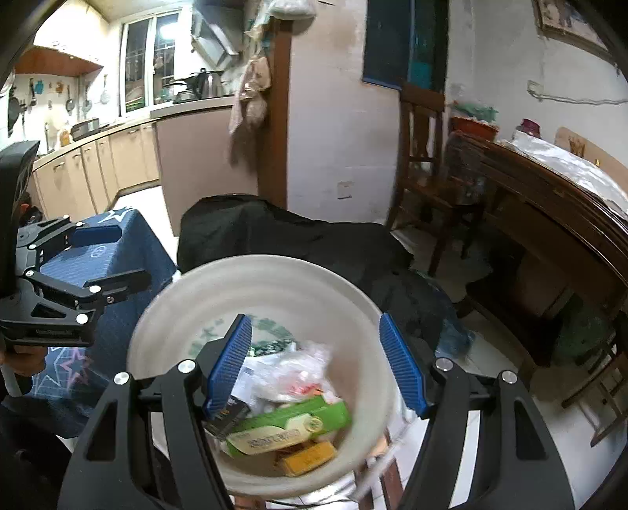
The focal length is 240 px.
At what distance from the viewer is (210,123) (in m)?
0.933

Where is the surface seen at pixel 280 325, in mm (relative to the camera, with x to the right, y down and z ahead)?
(-53, 99, 341)

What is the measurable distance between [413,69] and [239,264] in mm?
1602

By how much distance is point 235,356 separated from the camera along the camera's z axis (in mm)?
96

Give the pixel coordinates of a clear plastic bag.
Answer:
(290,372)

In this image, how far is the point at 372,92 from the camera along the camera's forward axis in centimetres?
92.5

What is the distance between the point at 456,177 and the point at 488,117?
1.548ft

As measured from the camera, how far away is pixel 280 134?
873 mm

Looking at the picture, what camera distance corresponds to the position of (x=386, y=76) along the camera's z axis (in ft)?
2.943

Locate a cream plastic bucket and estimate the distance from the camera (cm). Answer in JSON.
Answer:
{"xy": [165, 314], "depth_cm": 21.6}

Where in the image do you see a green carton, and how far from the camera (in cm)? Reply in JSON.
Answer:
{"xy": [286, 423], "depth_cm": 23.7}

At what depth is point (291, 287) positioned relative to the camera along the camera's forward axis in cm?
29.3

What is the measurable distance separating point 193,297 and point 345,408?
226 mm

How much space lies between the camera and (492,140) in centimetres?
106.7

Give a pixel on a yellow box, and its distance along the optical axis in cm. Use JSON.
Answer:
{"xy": [306, 457], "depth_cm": 18.6}

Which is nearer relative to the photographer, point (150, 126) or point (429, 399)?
point (429, 399)

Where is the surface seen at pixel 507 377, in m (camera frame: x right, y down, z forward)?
(0.071, 0.045, 0.060)

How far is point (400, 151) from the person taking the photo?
1.188 meters

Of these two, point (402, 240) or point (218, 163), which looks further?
point (402, 240)

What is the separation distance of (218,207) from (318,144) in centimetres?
51.4

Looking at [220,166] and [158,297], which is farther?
[220,166]
